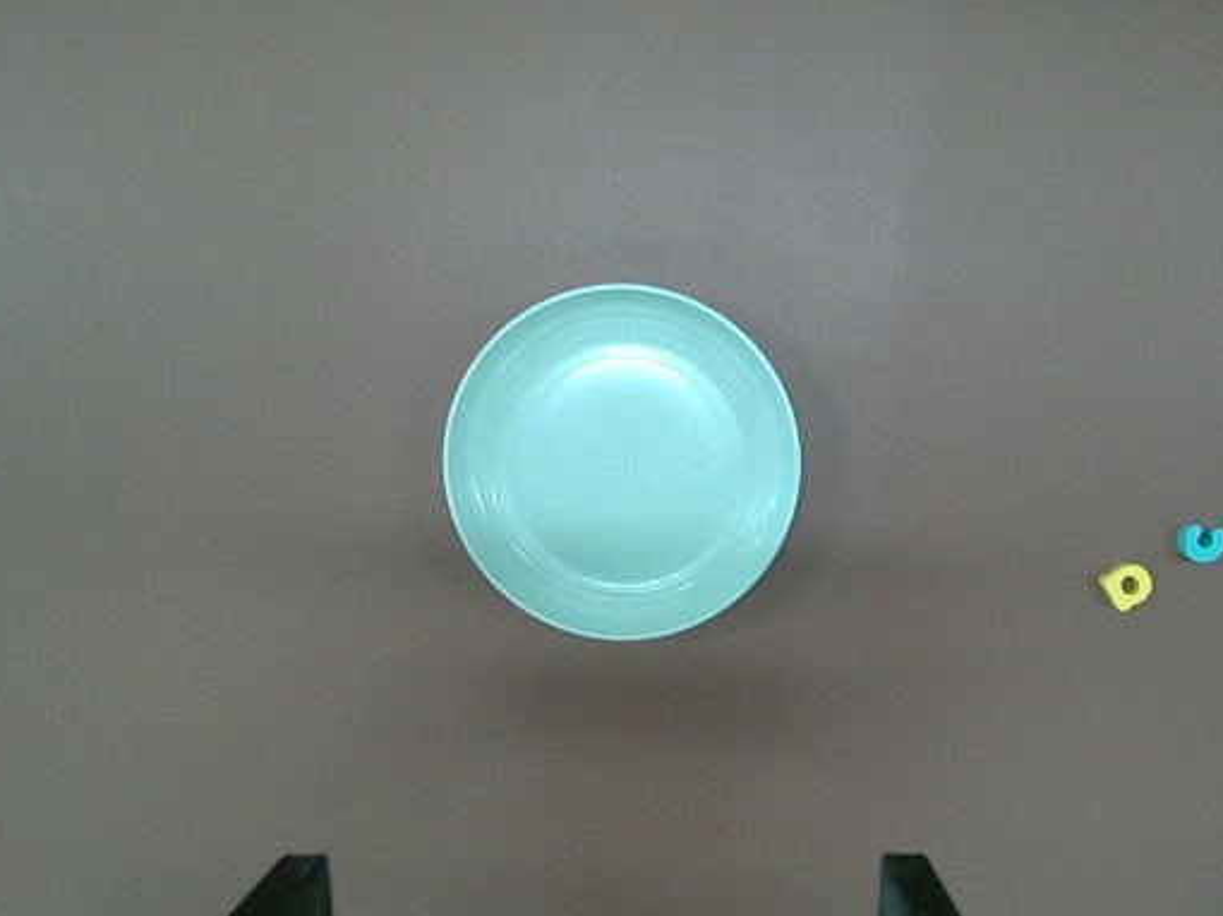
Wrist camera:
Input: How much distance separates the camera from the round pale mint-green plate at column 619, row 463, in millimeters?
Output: About 533 millimeters.
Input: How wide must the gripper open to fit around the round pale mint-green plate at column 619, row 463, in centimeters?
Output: About 20 centimeters.
